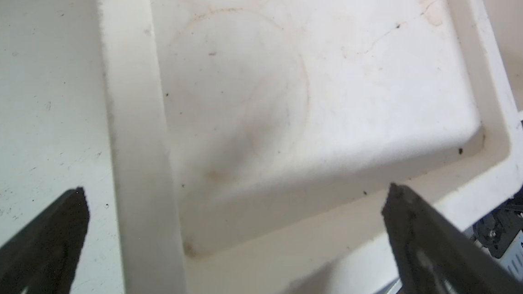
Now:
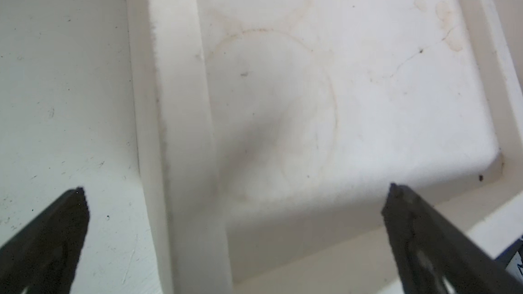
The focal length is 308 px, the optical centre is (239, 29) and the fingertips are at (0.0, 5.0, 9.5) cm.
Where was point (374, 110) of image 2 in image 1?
[347, 86]
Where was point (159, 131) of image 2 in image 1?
[107, 105]
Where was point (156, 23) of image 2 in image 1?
out of view
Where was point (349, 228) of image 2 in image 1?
[321, 201]
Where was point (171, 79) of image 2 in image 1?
[118, 54]
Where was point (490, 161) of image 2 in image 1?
[470, 134]
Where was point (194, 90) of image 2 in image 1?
[143, 65]
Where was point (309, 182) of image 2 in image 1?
[280, 157]
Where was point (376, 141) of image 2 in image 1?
[350, 117]
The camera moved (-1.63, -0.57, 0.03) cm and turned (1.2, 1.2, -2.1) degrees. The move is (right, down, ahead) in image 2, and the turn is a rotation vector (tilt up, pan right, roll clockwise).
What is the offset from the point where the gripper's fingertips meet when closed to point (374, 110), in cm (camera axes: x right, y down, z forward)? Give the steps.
Same point in image 1: (347, 86)
Lens distortion: small
With the camera's turn undone = (347, 86) rotated by (-1.2, -1.2, 2.1) degrees = (338, 96)
Parallax in x = 338 - 374 = -36 px
Pixels from centre = 338 - 239 = 99 px
Depth = (focal length * move right - pixels from centre * move ahead) / parallax = (308 * (-1.63) - 99 * 0.03) / (-36) = (-502.04 - 2.97) / (-36) = -505.01 / (-36) = 14.0 cm
Right of the camera ≈ 6.1 cm
Down from the camera ≈ 3.5 cm
From the fingertips = (right, down, depth) - fingertips = (6.1, 3.5, 14.0) - (0.0, 5.0, 9.5) = (6.1, -1.5, 4.5) cm
Is that point where the fingertips would close? no
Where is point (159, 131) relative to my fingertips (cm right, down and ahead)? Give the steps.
Same point in image 1: (107, 105)
Lens distortion: small
With the camera's turn undone = (107, 105) rotated by (-1.2, -1.2, 2.1) degrees = (96, 108)
Parallax in x = 96 - 159 = -63 px
Pixels from centre = 96 - 239 = -143 px
Depth = (focal length * move right - pixels from centre * move ahead) / parallax = (308 * (-1.63) - (-143) * 0.03) / (-63) = (-502.04 - (-4.29)) / (-63) = -497.75 / (-63) = 7.9 cm
Right of the camera = (x - centre x) * depth / focal length = (159 - 239) * 7.9 / 308 = -2.1 cm
Down from the camera = (y - centre y) * depth / focal length = (131 - 29) * 7.9 / 308 = 2.6 cm
From the fingertips = (right, down, depth) - fingertips = (-2.1, 2.6, 7.9) - (0.0, 5.0, 9.5) = (-2.1, -2.4, -1.6) cm
Is that point where the fingertips would close? no
